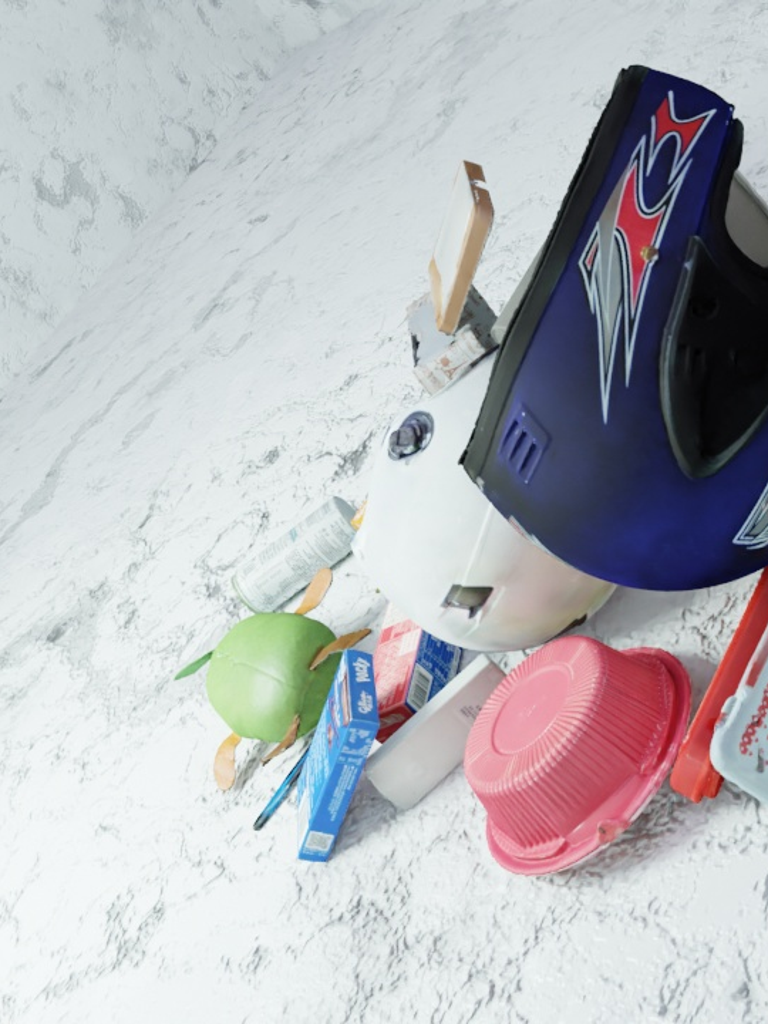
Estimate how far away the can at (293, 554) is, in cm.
138.8
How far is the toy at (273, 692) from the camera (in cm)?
121.5
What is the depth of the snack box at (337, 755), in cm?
104.6
